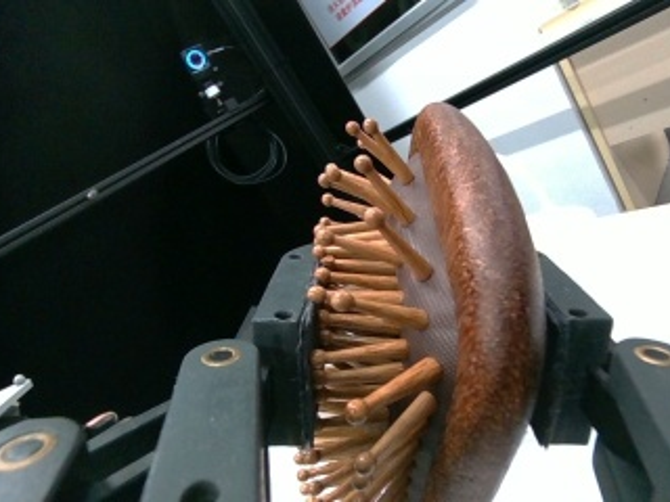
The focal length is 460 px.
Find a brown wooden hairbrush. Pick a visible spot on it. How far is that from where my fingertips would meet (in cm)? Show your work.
Where the fingertips would meet: at (405, 285), depth ≈ 11.2 cm
Brown wooden hairbrush: at (428, 402), depth ≈ 7.8 cm
Ahead = object depth - fingertip depth = 7.8 - 11.2 = -3.4 cm
Right of the fingertips ≈ 0.1 cm
Down from the fingertips ≈ 1.8 cm
Straight-line distance = sqrt(ahead^2 + right^2 + down^2) = sqrt((-3.4)^2 + 0.1^2 + 1.8^2) = 3.8 cm
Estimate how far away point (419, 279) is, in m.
0.089
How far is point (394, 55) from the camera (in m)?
1.544
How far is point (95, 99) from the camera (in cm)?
125.6
